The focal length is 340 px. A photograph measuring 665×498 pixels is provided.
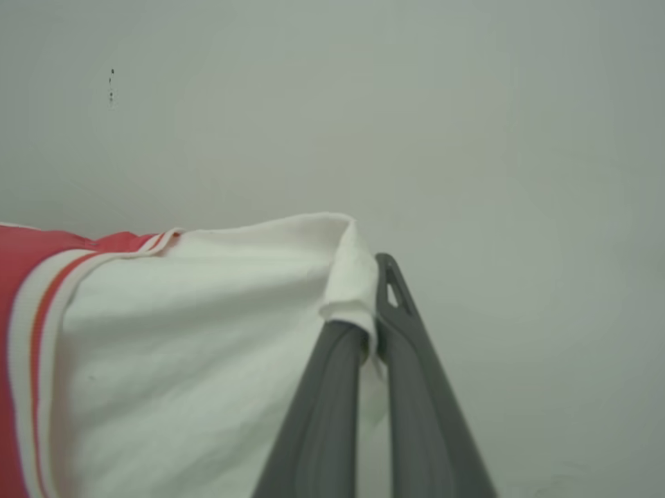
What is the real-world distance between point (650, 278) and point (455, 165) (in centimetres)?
26.7

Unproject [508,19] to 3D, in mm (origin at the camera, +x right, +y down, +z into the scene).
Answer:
(179, -235, 318)

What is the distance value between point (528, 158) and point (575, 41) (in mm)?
126

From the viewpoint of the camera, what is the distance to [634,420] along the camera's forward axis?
1.260 feet

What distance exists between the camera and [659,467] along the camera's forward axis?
1.295 feet

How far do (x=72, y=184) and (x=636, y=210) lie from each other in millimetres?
650

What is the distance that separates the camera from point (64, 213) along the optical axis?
433mm

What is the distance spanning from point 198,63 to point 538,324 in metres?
0.484

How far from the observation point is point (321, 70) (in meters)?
0.356

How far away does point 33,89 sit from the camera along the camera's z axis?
1.334 feet

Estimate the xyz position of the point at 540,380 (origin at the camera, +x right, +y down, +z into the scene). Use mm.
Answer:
(258, 164, 391)

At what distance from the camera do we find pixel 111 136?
1.328ft

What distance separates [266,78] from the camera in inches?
14.44

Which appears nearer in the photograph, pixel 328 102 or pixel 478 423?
pixel 328 102

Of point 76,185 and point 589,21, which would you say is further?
point 76,185

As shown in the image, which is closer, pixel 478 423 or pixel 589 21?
pixel 589 21

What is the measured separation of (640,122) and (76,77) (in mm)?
622

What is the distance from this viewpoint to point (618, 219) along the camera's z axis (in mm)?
339

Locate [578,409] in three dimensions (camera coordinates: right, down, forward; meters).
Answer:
(0.311, 0.205, 0.392)

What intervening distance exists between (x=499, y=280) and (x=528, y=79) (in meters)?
0.219

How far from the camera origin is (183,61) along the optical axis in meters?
0.376
